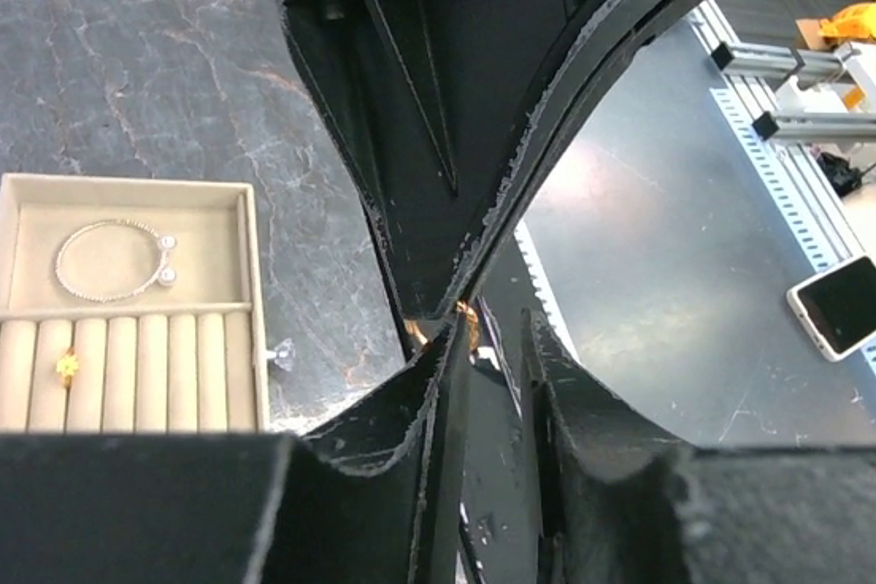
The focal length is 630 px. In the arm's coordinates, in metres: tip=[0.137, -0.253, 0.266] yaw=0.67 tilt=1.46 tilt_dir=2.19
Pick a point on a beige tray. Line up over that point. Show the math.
Beige tray: pixel (210, 216)
Going straight down, the gripper lands at: (328, 513)
Gap right in the picture ≈ -0.103 m
Gap up in the picture ≈ 0.179 m
Picture right, in the arm's axes = (cos(yaw), sin(yaw)) = (cos(0.67), sin(0.67)) = (0.784, 0.621)
Picture up, in the arm's axes = (-sin(yaw), cos(yaw)) = (-0.621, 0.784)
Move = gap right · picture right + gap up · picture up = -0.103 · (0.784, 0.621) + 0.179 · (-0.621, 0.784) = (-0.192, 0.076) m
Target = tip + move = (0.137, -0.253) + (-0.192, 0.076) = (-0.055, -0.177) m
Length of the move = √((-0.192)² + 0.076²) = 0.206 m
Lined up already (within 0.02 m)? 0.206 ≥ 0.02, so no
